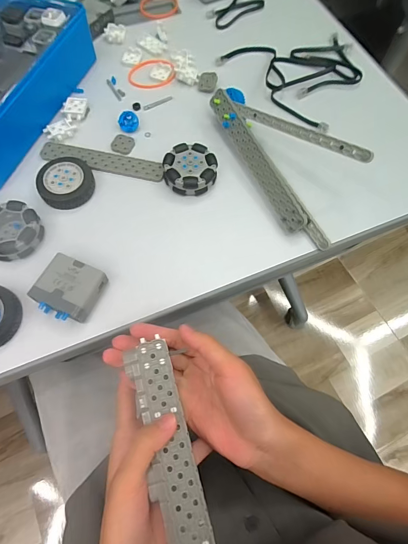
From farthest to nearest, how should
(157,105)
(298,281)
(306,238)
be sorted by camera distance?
(298,281)
(157,105)
(306,238)

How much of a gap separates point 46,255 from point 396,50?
930 millimetres

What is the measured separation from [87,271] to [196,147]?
0.621 ft

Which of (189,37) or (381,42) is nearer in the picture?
(189,37)

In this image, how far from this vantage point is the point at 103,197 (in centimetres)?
37.9

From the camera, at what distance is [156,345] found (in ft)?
0.907

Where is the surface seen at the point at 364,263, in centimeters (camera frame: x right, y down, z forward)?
(50.6, -2.6, 104.9)

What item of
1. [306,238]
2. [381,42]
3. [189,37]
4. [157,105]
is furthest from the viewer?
[381,42]

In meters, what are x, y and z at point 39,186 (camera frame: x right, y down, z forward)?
(-0.182, -0.094, 0.368)

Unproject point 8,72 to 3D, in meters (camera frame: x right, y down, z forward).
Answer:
(-0.247, -0.252, 0.420)

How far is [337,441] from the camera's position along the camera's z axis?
0.402 m

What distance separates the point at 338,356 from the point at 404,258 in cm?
40.5

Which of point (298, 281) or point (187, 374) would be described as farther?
point (298, 281)

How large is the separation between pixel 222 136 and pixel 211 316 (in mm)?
240

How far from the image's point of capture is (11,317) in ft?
1.027

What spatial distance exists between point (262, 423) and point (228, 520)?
12.1 cm

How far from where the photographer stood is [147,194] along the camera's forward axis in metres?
0.384

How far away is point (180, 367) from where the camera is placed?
31.5cm

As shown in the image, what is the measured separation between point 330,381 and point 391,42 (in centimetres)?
85.6

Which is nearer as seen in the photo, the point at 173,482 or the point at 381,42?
the point at 173,482

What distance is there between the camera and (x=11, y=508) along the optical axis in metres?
0.764

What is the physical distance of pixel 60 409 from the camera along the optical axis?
1.406ft

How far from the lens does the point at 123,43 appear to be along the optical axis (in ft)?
1.597
